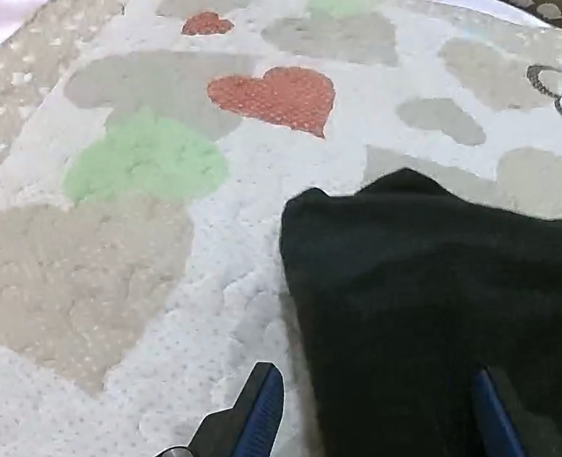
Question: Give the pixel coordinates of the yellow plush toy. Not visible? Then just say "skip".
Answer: skip

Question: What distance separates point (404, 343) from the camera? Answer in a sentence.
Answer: The distance from the camera to point (404, 343) comes out to 13 centimeters.

